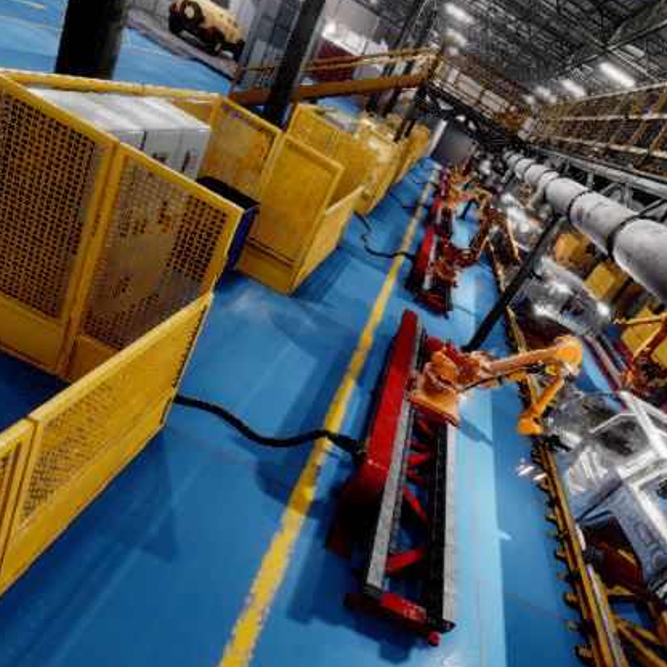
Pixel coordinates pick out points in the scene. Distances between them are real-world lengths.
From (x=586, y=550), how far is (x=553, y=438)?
1575mm

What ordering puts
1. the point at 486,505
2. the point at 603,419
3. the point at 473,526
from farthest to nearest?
the point at 603,419
the point at 486,505
the point at 473,526

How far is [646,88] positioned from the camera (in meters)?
7.86

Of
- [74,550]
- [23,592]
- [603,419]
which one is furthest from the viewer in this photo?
[603,419]

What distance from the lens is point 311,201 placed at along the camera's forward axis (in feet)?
26.3

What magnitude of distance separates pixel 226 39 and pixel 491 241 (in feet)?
62.5

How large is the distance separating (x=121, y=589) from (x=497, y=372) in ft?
14.9

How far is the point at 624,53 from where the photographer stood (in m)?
20.8

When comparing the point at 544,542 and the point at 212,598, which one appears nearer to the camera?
the point at 212,598

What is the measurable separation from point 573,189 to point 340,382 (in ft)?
13.7

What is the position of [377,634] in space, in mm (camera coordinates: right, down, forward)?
(376, 2464, 4040)

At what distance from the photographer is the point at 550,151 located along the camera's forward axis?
1234cm

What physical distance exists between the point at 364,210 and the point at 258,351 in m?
9.98

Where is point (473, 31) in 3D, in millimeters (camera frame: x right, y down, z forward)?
(10229, -21381, 36757)

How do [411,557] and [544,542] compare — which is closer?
[411,557]

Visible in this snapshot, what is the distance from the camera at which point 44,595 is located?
3.42 meters

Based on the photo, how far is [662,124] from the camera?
28.0 metres

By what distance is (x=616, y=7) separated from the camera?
55.4ft

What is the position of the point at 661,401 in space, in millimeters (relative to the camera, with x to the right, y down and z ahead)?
(6697, 1397, 9568)

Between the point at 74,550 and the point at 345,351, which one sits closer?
the point at 74,550

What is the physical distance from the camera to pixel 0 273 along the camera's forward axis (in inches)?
193

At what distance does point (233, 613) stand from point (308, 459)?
1.93 m

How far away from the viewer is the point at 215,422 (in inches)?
213
